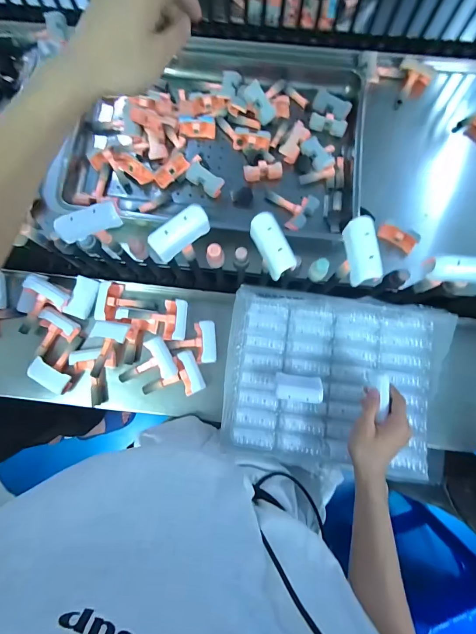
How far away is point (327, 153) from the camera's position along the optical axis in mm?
693

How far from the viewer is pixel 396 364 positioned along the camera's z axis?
56.7 cm

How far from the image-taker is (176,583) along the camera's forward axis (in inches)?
10.01

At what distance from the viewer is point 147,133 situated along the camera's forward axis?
684 mm

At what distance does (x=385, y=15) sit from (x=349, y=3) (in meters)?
0.08

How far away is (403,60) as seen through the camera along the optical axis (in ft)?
2.43

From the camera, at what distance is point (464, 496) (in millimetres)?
807

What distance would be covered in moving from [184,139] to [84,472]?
660 millimetres

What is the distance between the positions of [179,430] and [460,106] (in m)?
1.14

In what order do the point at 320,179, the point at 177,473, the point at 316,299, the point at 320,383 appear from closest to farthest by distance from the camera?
the point at 177,473
the point at 320,383
the point at 316,299
the point at 320,179

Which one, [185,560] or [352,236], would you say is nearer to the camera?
[185,560]

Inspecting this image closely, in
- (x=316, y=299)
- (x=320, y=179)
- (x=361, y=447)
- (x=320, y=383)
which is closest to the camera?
(x=361, y=447)

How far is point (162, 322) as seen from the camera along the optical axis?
633 mm

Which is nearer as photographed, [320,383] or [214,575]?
[214,575]

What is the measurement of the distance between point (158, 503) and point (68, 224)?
33.0cm

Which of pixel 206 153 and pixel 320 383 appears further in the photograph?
pixel 206 153

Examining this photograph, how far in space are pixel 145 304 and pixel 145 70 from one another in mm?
406

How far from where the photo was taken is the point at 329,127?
0.70m

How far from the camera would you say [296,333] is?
58.8cm

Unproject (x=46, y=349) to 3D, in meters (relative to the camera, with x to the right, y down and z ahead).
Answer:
(-0.357, 0.060, 0.610)

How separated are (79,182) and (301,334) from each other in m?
0.55

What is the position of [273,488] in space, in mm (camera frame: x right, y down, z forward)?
(52, 252, 482)

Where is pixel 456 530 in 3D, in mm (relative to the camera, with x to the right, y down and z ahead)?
(728, 713, 1094)
